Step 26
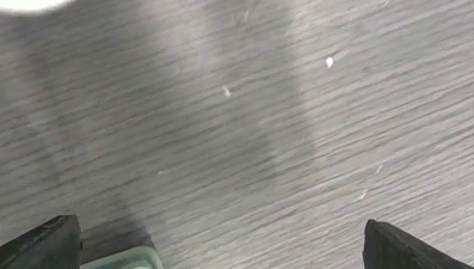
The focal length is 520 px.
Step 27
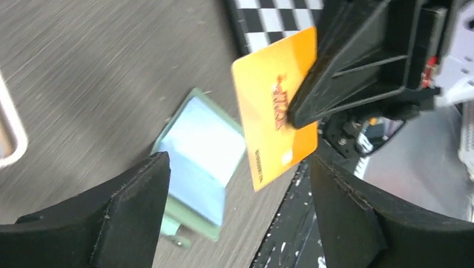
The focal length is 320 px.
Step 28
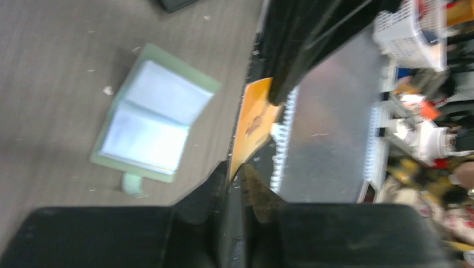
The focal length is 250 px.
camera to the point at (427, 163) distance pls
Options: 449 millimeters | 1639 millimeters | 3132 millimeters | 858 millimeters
858 millimeters
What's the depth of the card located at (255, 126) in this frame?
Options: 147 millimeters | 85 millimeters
147 millimeters
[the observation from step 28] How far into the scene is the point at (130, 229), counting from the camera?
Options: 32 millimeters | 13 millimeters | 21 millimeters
32 millimeters
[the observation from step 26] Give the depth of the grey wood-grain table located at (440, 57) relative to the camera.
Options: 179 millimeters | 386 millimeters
179 millimeters
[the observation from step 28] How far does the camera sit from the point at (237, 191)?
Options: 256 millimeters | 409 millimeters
409 millimeters
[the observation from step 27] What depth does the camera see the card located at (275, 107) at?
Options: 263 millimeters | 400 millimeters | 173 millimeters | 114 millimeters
173 millimeters
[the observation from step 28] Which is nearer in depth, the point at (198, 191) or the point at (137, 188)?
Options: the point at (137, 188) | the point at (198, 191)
the point at (198, 191)
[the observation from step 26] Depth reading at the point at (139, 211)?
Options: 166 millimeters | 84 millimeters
166 millimeters
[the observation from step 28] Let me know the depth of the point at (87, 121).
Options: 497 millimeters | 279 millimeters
279 millimeters
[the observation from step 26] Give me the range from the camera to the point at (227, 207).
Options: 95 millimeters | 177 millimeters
177 millimeters
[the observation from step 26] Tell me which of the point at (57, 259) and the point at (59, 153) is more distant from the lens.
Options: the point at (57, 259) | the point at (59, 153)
the point at (59, 153)
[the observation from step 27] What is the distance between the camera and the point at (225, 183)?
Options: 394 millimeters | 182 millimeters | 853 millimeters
394 millimeters
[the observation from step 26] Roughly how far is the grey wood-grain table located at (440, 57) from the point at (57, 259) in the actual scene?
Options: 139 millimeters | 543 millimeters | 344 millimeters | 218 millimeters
139 millimeters
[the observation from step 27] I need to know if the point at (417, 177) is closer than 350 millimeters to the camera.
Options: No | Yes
No
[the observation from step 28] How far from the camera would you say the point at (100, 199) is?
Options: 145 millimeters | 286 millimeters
286 millimeters
